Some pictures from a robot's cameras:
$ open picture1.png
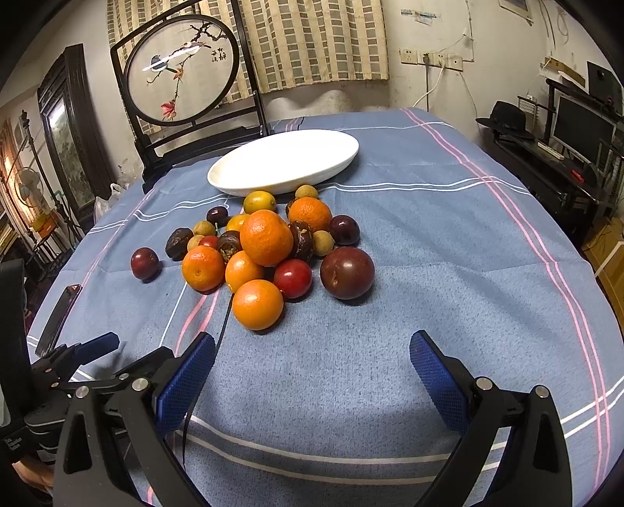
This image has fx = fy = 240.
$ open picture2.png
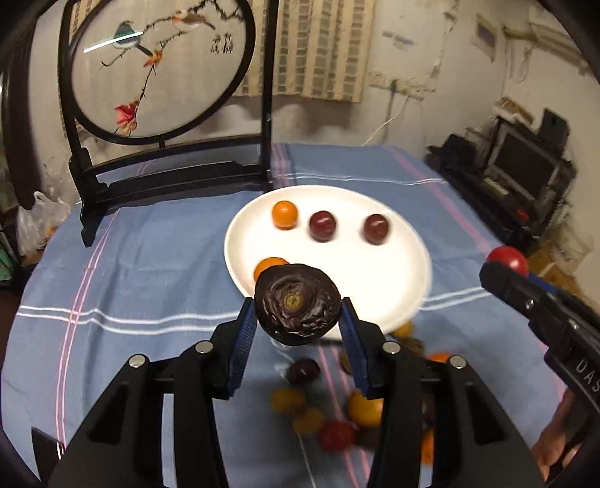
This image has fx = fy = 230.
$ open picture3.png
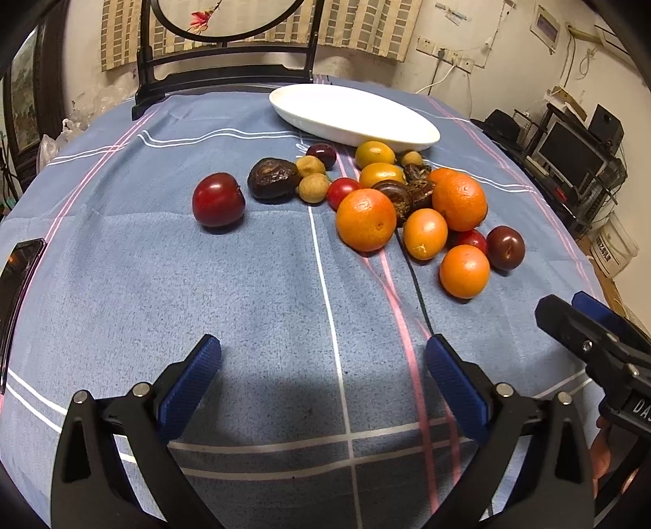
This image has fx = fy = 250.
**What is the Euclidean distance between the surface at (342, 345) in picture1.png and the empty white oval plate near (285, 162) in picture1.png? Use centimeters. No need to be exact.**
35

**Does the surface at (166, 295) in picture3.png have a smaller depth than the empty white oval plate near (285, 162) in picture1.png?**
yes

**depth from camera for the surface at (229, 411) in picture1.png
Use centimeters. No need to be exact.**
13

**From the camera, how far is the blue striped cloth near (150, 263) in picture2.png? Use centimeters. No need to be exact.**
26

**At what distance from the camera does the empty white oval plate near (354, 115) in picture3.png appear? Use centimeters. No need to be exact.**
35

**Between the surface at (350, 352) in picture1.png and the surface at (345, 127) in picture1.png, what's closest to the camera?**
surface at (350, 352) in picture1.png

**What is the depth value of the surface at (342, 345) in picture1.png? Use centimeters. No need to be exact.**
16

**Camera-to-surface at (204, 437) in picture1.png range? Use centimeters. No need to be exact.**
12

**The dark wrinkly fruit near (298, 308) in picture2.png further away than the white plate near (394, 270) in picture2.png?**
no

